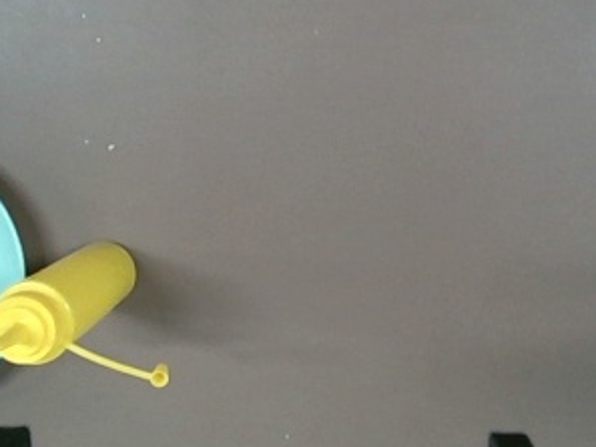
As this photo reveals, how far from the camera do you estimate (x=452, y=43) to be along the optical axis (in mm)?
534

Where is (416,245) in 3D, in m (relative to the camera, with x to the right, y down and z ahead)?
(0.085, 0.015, 0.557)

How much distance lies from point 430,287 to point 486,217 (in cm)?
6.4

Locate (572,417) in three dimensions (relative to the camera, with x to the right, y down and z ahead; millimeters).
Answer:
(201, 142, 571)

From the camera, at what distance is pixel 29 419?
59.6cm

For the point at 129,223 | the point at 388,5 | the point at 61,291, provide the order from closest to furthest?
the point at 61,291
the point at 388,5
the point at 129,223

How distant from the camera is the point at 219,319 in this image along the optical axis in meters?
0.574

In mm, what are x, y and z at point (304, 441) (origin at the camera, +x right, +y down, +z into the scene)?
(5, 160, 585)

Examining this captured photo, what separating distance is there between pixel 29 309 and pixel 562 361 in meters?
0.369

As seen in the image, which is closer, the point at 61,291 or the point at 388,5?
the point at 61,291

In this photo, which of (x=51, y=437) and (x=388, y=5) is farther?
(x=51, y=437)

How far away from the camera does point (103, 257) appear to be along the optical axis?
518 mm

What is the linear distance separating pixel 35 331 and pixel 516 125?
0.342 metres

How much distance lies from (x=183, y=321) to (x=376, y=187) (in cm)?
17.1

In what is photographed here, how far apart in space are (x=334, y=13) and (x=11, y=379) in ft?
1.182

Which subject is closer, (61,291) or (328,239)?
(61,291)

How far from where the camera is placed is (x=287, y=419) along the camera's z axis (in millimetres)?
583

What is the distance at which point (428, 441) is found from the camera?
0.580 meters

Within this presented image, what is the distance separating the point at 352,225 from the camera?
0.557m

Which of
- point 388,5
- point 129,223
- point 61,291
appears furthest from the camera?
point 129,223

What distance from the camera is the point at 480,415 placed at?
575 millimetres

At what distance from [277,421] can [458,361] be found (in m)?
0.140

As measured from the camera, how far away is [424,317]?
0.565m
